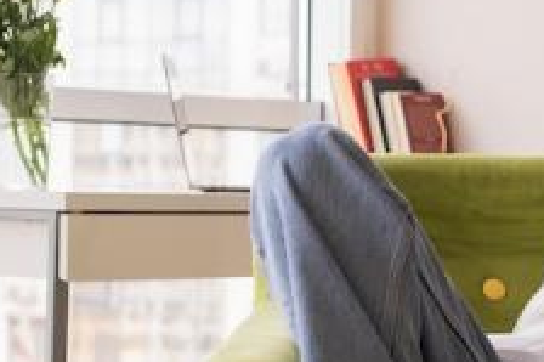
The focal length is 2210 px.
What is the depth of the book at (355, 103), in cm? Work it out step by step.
Opposite edges: (368, 56), (368, 152)
Real size ≈ 16.9 cm
Apparent size = 152 - 56 = 96 px
Distance = focal length * real size / apparent size = 2210 * 16.9 / 96 = 389.1 cm
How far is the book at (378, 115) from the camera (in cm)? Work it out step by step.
Opposite edges: (391, 76), (391, 153)
Real size ≈ 13.4 cm
Apparent size = 153 - 76 = 77 px
Distance = focal length * real size / apparent size = 2210 * 13.4 / 77 = 384.6 cm
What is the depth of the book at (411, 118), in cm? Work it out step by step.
Opposite edges: (382, 118), (449, 118)
Real size ≈ 11.6 cm
Apparent size = 449 - 382 = 67 px
Distance = focal length * real size / apparent size = 2210 * 11.6 / 67 = 382.6 cm
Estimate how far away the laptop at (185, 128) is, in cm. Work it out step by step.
Opposite edges: (160, 57), (243, 194)
Real size ≈ 25.4 cm
Apparent size = sqrt((243 - 160)^2 + (194 - 57)^2) = 160 px
Distance = focal length * real size / apparent size = 2210 * 25.4 / 160 = 350.8 cm
